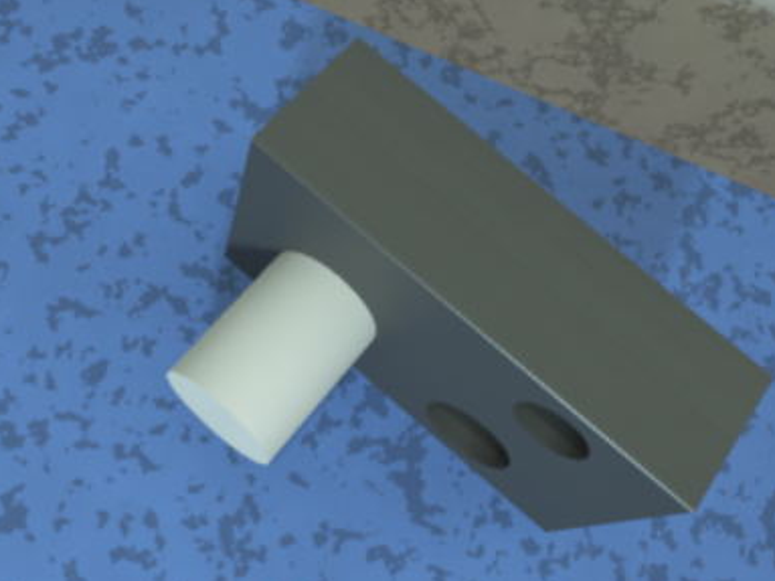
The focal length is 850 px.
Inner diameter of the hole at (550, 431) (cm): 3.2 cm
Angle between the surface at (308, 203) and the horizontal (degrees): 89 deg
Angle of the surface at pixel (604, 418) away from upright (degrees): 89 deg
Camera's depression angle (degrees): 66 deg
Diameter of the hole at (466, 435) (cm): 4.4 cm
